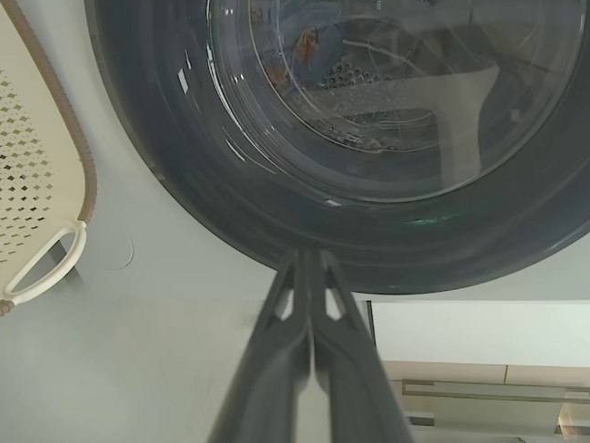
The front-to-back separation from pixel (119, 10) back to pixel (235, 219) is 9.5 cm.
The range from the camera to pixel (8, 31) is 39.2 cm.
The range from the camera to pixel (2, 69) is 41.2 cm.
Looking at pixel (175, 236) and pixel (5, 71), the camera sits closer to pixel (5, 71).
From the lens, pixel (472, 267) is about 40.8 cm away.
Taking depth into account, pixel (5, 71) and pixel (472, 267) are 47.5 cm apart.
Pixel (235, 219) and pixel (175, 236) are 12.4 cm apart.
